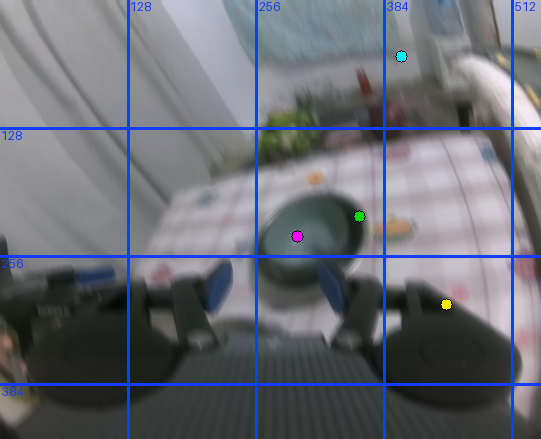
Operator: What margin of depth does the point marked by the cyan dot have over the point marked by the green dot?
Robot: 1.20 m.
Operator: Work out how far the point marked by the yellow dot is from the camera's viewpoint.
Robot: 0.07 m.
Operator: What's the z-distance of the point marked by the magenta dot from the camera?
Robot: 0.39 m.
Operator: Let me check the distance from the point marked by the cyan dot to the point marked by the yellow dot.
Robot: 2.09 m.
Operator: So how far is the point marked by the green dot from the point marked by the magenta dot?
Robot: 0.11 m.
